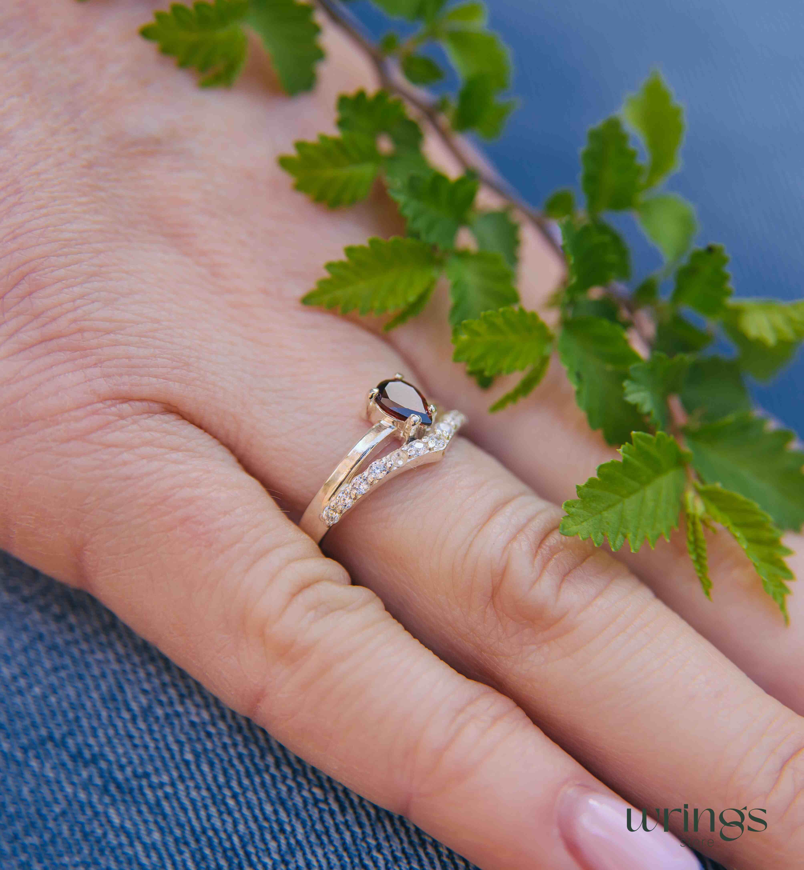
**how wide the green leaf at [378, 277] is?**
Approx. 8 millimetres.

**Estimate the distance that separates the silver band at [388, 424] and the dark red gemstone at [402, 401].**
Approx. 3 millimetres.

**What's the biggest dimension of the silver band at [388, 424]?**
Approx. 18 millimetres.

